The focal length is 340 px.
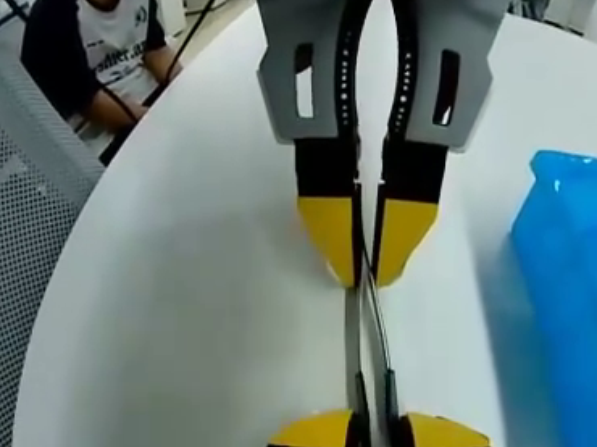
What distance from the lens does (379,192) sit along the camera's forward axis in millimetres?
123

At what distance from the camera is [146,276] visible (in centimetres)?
17.0

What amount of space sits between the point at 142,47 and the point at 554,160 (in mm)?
910

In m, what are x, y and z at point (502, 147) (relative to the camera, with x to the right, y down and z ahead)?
(0.144, -0.060, 0.212)

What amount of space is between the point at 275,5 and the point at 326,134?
0.050 metres

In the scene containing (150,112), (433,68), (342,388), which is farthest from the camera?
(150,112)

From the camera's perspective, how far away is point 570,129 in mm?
229

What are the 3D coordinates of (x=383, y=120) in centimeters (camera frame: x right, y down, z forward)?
(5.9, -7.7, 23.9)

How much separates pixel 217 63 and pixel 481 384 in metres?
0.376

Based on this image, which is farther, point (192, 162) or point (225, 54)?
point (225, 54)

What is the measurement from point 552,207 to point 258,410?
14.9cm

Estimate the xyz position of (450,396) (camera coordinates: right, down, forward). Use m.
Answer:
(0.058, 0.069, 0.114)

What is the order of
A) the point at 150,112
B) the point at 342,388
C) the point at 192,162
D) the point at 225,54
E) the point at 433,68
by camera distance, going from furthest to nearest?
the point at 225,54, the point at 150,112, the point at 192,162, the point at 342,388, the point at 433,68

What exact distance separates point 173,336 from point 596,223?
0.801ft

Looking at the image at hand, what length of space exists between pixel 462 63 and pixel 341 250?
84 millimetres

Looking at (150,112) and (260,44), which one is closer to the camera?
(150,112)

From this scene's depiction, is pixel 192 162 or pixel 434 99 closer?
pixel 434 99

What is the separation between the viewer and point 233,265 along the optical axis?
0.168 m

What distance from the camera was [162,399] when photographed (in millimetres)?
127

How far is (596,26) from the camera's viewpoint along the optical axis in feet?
7.372

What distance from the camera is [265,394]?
0.125 meters

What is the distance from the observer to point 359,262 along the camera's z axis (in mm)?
140

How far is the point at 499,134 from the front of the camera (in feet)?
0.729
